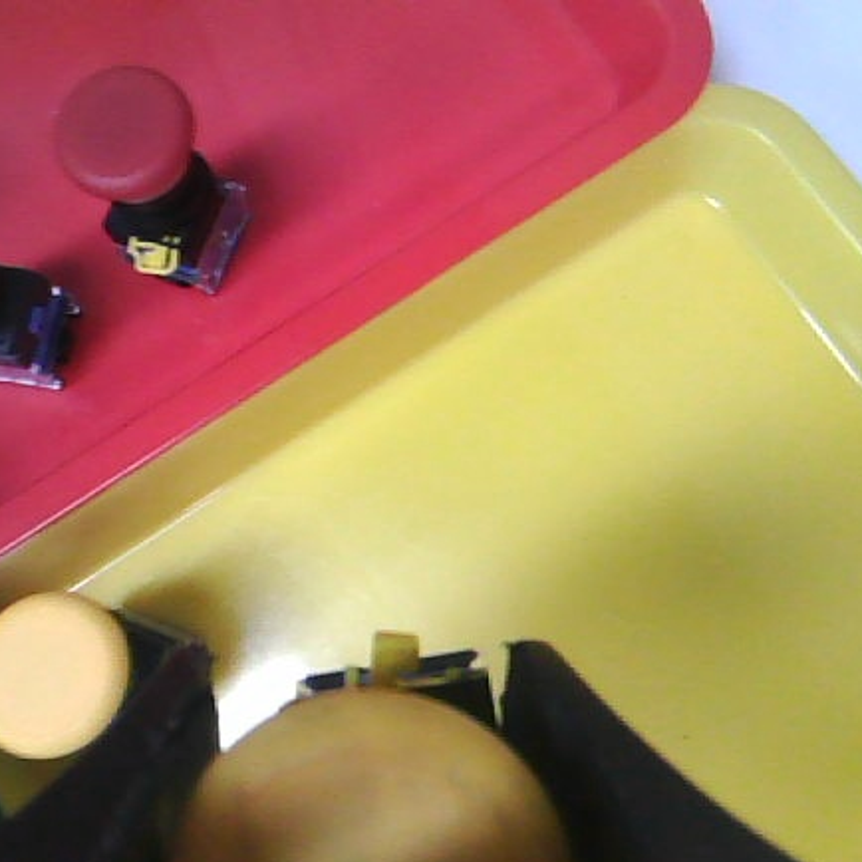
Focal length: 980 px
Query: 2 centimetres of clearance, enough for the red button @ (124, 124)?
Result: nope
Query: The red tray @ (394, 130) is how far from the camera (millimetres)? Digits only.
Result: 339
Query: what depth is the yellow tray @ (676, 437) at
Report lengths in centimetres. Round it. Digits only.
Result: 31
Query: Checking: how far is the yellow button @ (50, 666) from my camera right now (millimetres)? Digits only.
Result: 233
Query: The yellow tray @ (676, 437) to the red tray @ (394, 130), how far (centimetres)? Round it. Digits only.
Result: 14
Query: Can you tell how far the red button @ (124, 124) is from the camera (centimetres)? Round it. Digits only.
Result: 26
